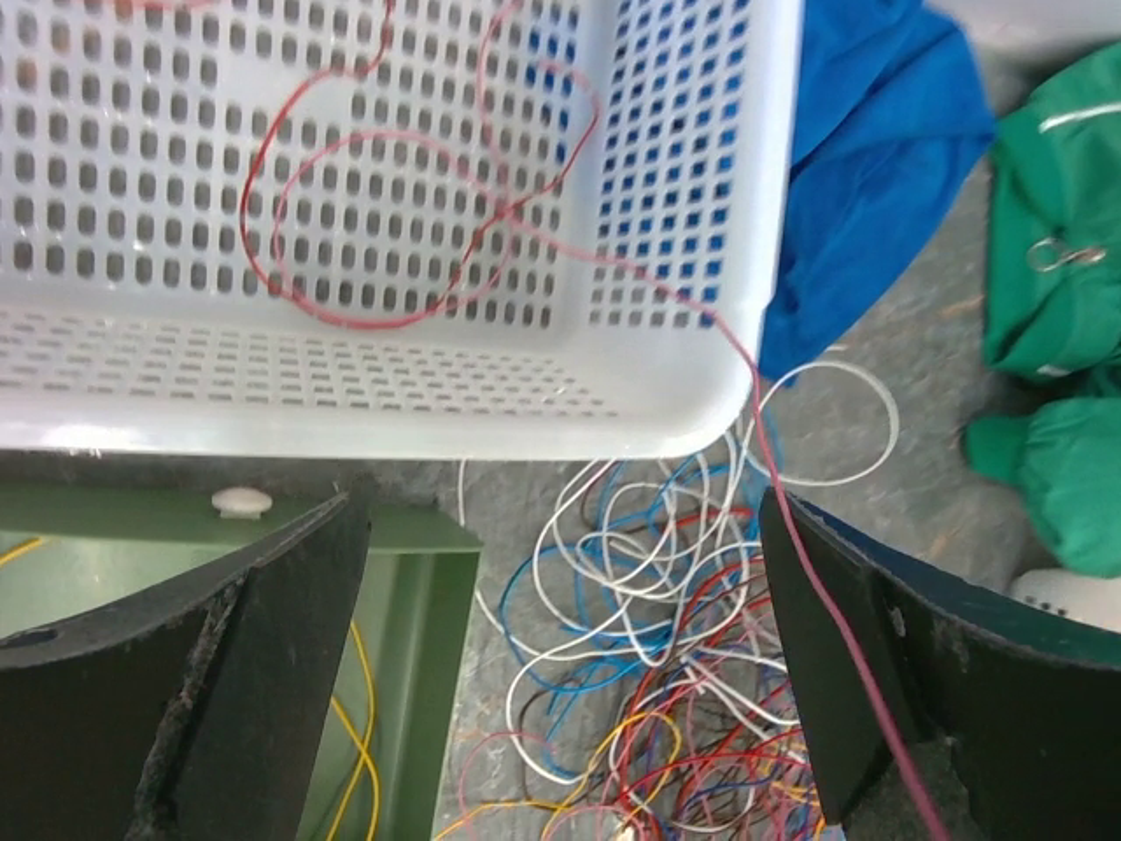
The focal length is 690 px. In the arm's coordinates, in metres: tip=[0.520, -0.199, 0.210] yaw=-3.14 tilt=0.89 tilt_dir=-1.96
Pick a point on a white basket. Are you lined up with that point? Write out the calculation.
White basket: at (146, 342)
Going straight down, the gripper lands at: (455, 463)
Offset right in the picture: about -0.094 m
Offset up in the picture: about 0.040 m
Picture right, in the arm's axes = (cos(yaw), sin(yaw)) = (cos(-3.14), sin(-3.14)) = (-1.000, -0.002)
Picture up, in the arm's axes = (-sin(yaw), cos(yaw)) = (0.002, -1.000)
Move = offset right * picture right + offset up * picture up = -0.094 * (-1.000, -0.002) + 0.040 * (0.002, -1.000) = (0.094, -0.040) m
Goal = tip + move = (0.520, -0.199) + (0.094, -0.040) = (0.614, -0.239) m
Length of the move = sqrt(0.094^2 + (-0.040)^2) = 0.102 m
Lined up (within 0.02 m)? 0.102 >= 0.02, so no
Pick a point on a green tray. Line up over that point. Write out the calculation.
Green tray: at (118, 542)
Going straight down, the gripper lands at: (455, 463)
Offset right in the picture: about -0.101 m
Offset up in the picture: about -0.025 m
Picture right, in the arm's axes = (cos(yaw), sin(yaw)) = (cos(-3.14), sin(-3.14)) = (-1.000, -0.002)
Picture up, in the arm's axes = (-sin(yaw), cos(yaw)) = (0.002, -1.000)
Move = offset right * picture right + offset up * picture up = -0.101 * (-1.000, -0.002) + (-0.025) * (0.002, -1.000) = (0.101, 0.025) m
Goal = tip + move = (0.520, -0.199) + (0.101, 0.025) = (0.621, -0.174) m
Length of the move = sqrt(0.101^2 + 0.025^2) = 0.104 m
Already lined up (within 0.02 m)? 0.104 >= 0.02, so no
